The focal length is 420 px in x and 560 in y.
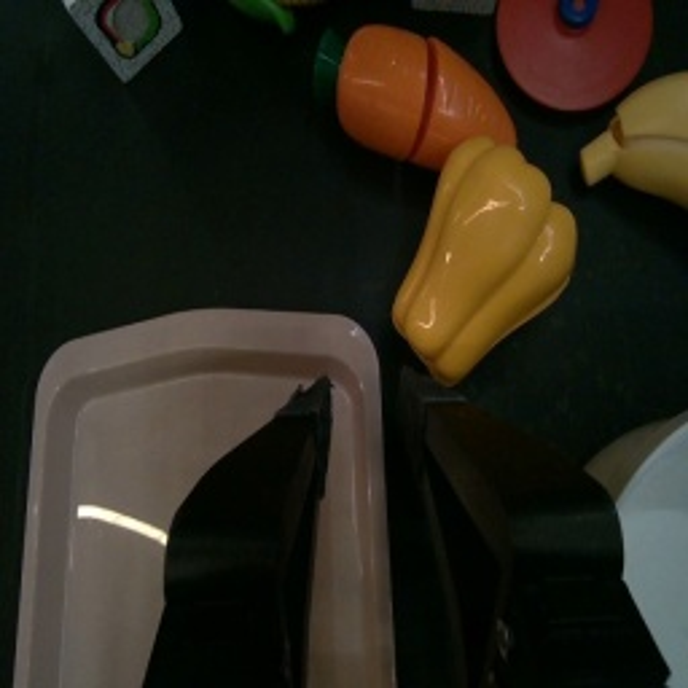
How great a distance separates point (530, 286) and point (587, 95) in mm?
80

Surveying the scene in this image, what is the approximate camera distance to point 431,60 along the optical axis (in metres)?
0.152

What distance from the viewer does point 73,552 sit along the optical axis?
0.578ft

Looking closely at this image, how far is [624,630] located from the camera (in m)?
0.065

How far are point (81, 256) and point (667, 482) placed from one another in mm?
257

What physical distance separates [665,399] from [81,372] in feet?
0.762

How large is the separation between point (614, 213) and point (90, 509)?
238 mm

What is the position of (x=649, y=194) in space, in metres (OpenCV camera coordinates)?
(0.125, -0.046, 0.170)

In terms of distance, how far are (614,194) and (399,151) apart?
91mm

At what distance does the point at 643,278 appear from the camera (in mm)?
166

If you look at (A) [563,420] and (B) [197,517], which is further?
(A) [563,420]

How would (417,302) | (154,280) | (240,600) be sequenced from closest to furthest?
(240,600), (417,302), (154,280)

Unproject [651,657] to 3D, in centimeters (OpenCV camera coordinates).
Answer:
(4.6, 3.5, 6.3)

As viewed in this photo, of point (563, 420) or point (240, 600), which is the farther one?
point (563, 420)

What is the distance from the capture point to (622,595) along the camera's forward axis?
0.069 metres

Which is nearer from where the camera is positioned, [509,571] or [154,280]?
[509,571]

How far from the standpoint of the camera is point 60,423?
179mm

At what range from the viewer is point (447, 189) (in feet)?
0.458

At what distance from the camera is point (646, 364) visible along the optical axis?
161mm

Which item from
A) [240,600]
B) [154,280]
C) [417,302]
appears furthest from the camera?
[154,280]

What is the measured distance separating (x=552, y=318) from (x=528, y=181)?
0.059 metres

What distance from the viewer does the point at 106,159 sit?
0.677ft

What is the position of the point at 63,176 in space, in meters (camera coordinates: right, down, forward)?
(-0.140, -0.063, 0.209)
